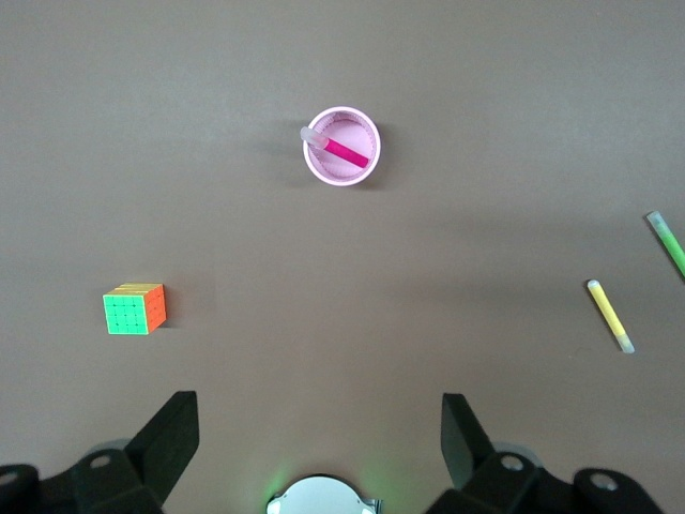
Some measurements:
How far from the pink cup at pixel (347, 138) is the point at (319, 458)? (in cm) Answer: That's roughly 51.9 cm.
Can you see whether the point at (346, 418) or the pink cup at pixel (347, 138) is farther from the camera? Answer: It would be the point at (346, 418).
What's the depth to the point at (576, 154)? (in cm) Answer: Depth: 56.5 cm.
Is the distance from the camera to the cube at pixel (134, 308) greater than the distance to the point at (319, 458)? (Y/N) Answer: N
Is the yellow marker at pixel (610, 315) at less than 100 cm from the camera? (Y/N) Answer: Y
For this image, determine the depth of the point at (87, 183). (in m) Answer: 0.597 m.
